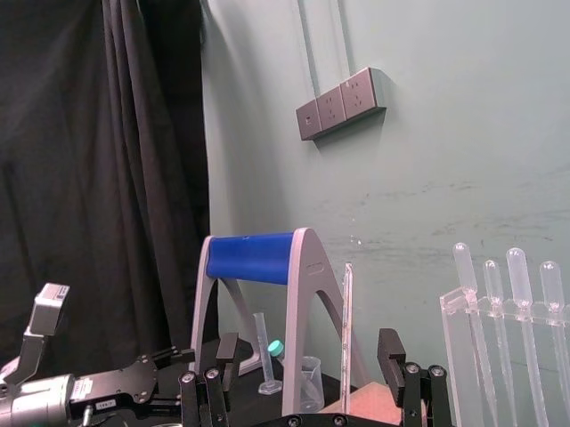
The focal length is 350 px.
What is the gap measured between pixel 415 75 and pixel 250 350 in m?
0.680

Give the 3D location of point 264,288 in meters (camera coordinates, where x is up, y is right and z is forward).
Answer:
(-0.245, -0.086, 1.238)

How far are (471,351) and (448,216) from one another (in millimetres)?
368

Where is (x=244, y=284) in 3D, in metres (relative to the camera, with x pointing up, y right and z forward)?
(-0.250, -0.169, 1.348)

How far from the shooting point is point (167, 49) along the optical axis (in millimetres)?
1290

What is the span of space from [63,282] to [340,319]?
1063 millimetres

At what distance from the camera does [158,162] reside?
1.021 metres

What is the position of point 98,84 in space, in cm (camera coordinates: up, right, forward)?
(47.2, -66.7, 122.0)

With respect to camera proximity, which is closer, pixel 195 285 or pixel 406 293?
pixel 406 293

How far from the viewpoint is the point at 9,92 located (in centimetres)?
110.5

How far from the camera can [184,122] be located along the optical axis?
1.309 m

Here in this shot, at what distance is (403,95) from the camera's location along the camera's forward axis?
725 millimetres

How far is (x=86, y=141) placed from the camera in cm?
119.0

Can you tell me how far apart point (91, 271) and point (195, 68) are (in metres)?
0.838

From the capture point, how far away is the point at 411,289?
0.770 metres

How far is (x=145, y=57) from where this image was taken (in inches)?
41.10

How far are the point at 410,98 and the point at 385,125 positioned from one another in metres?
0.079

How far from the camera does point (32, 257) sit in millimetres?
1118

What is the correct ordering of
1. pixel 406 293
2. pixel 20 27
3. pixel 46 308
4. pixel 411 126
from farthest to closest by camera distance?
pixel 20 27 > pixel 406 293 > pixel 411 126 > pixel 46 308

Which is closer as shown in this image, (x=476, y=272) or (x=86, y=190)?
(x=476, y=272)

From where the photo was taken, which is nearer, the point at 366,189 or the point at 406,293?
the point at 406,293

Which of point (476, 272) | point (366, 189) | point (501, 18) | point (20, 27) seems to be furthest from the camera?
point (20, 27)

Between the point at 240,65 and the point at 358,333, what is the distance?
94.7cm
